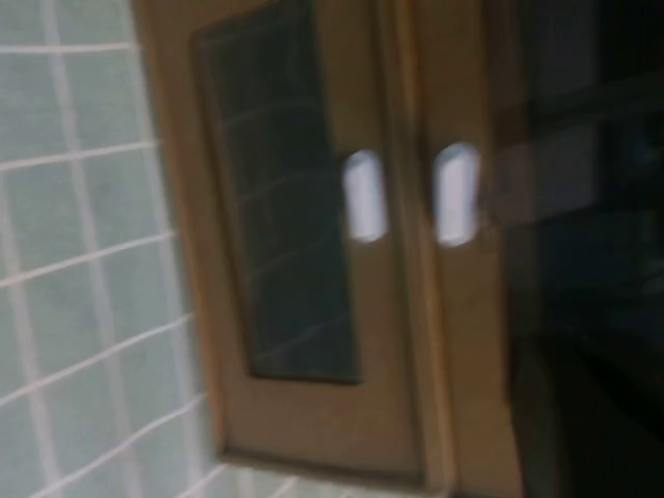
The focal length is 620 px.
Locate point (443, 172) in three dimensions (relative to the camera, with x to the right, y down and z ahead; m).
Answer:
(0.048, -0.033, 0.249)

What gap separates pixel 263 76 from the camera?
0.298 m

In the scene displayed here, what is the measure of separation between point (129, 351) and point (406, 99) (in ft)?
0.614

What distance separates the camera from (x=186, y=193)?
0.340m

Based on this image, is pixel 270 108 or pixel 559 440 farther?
pixel 270 108

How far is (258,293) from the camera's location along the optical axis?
0.327 metres

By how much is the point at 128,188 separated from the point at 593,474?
0.296 m

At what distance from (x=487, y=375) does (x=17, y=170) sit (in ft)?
0.723

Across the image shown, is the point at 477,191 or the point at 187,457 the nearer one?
the point at 477,191

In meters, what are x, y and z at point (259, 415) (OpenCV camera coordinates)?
(-0.034, 0.086, 0.339)

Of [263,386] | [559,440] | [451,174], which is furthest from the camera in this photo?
[263,386]

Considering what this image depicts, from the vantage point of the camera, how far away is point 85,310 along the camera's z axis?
30.1 cm

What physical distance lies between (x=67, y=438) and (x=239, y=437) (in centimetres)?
9.3

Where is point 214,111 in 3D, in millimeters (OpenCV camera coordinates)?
(-56, -74, 319)

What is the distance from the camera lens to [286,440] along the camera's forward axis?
0.331 metres

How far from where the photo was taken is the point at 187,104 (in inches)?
12.88

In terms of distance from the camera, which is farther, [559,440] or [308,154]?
[308,154]

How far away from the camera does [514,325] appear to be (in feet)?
0.873

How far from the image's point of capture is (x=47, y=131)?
0.287 m

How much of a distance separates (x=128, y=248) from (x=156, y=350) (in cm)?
5.7

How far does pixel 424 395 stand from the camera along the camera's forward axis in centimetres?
27.8

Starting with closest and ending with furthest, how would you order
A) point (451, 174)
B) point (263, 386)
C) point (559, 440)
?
point (559, 440), point (451, 174), point (263, 386)

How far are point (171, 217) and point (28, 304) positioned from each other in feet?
0.306
